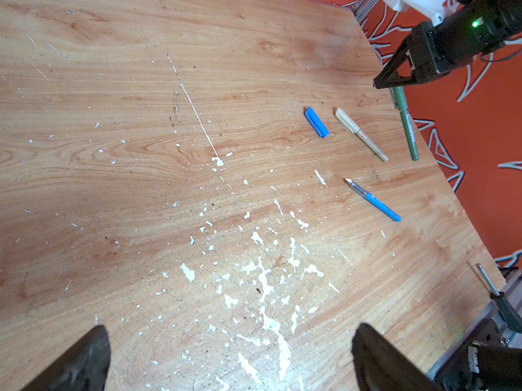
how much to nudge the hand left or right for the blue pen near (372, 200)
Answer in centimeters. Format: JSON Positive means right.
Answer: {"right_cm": 24.5}
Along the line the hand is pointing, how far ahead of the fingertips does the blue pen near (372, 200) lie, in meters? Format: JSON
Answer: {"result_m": 0.314}
